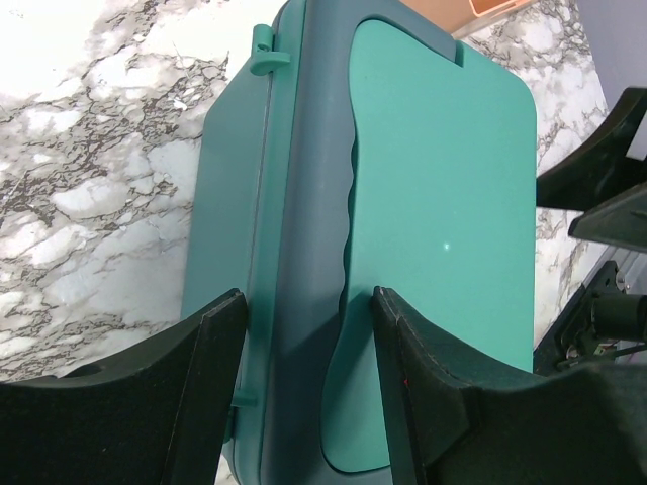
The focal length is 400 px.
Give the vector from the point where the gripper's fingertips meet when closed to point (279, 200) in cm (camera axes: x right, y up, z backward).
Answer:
(-1.0, 3.5, 0.8)

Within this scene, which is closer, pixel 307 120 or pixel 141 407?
pixel 141 407

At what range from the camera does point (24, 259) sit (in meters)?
0.215

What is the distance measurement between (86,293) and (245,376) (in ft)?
0.478

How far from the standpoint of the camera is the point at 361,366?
144mm

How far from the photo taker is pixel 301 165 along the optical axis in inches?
5.45

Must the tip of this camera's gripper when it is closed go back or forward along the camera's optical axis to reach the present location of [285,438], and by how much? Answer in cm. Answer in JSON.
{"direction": "back", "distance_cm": 2.2}

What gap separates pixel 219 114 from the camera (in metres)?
0.225

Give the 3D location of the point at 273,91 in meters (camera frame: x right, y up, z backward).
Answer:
(-0.021, 0.060, -0.152)

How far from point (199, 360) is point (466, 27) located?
36.4 centimetres

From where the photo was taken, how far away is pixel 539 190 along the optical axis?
311 mm

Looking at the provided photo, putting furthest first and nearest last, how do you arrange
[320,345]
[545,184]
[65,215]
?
[545,184] > [65,215] > [320,345]

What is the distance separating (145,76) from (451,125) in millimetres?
198

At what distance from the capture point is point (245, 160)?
171 millimetres

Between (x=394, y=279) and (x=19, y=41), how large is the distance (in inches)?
9.62

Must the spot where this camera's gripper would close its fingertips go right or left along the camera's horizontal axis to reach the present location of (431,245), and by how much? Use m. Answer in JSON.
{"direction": "right", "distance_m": 0.051}

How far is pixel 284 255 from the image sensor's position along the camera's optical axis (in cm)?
13.5

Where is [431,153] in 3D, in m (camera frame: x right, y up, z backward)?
(0.045, 0.041, -0.171)

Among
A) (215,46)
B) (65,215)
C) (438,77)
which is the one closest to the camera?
(438,77)

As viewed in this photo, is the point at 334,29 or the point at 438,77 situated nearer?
the point at 334,29

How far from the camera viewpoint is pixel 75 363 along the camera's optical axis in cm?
22.5

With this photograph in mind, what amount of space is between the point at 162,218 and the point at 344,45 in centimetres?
16.6

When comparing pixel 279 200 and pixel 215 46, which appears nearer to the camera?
pixel 279 200

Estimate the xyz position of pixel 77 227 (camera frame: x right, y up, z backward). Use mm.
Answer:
(-146, 12, -230)

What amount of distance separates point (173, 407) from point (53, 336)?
0.635 feet

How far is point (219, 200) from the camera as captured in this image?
7.92 inches

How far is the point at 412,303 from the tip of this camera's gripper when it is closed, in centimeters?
4.3
